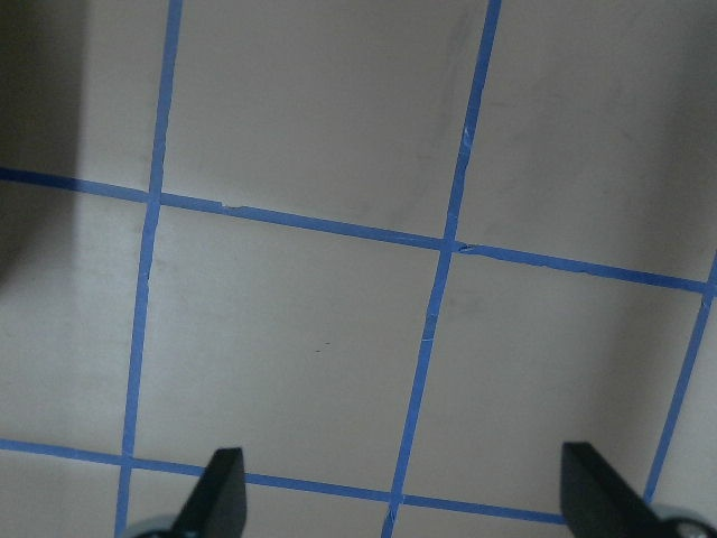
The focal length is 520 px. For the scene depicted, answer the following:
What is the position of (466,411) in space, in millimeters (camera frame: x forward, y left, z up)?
(478, -97, -131)

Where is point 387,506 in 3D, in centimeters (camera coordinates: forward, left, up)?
(49.3, -2.5, -22.4)

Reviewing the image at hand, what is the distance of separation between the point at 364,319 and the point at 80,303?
0.800 feet

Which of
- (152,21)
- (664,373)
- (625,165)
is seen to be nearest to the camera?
(152,21)

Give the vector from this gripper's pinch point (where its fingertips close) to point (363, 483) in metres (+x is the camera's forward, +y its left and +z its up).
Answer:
(0.327, 0.009, -0.143)

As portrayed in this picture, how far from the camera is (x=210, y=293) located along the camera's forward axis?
44.7cm

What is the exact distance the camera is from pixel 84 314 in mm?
446

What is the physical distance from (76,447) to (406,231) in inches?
13.93

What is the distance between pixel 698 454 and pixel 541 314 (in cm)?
21.6

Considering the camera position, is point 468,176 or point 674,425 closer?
point 468,176

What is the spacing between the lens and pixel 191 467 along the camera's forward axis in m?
0.48

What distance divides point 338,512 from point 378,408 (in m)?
0.11

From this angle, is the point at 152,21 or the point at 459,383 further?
the point at 459,383

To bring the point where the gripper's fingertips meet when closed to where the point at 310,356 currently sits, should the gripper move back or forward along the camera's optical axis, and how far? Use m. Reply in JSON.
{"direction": "forward", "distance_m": 0.302}

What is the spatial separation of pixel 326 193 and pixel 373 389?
0.590 feet

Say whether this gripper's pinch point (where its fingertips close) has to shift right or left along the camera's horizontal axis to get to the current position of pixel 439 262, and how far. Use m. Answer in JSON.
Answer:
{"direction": "right", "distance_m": 0.056}

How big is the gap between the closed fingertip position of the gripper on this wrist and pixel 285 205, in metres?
0.31

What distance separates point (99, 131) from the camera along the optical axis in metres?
0.42

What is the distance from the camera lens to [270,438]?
18.70 inches

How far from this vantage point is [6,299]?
17.33 inches

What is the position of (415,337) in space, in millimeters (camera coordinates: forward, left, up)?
(462, -48, -61)

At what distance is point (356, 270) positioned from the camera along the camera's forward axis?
1.473ft

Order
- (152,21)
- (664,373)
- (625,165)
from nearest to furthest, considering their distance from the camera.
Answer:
(152,21) → (625,165) → (664,373)

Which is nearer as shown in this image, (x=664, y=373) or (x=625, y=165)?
(x=625, y=165)

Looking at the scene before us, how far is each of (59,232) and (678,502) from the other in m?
0.62

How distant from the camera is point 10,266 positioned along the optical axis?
435mm

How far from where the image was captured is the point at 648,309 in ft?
1.53
